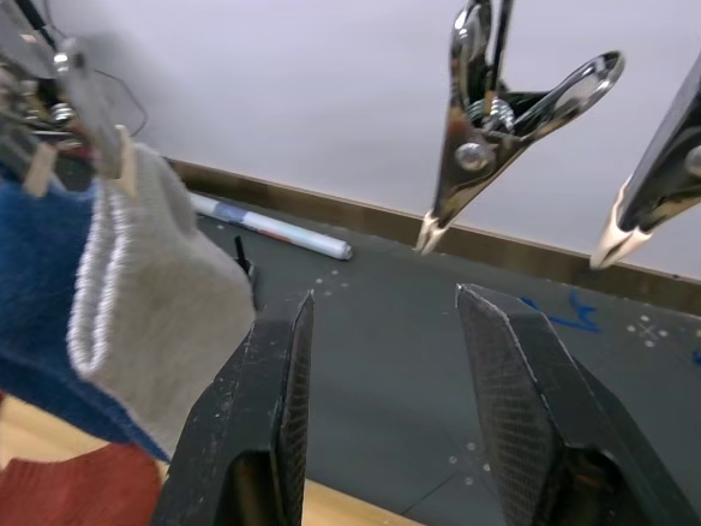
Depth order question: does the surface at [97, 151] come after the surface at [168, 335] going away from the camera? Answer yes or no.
No.
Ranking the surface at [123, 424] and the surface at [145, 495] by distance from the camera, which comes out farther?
surface at [145, 495]
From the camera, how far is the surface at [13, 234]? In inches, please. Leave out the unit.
5.9
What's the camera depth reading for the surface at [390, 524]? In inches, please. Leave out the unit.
9.7
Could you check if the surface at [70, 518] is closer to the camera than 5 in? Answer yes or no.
No.
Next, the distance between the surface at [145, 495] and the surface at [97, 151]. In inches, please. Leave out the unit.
8.1
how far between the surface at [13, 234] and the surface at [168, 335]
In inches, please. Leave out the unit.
2.4
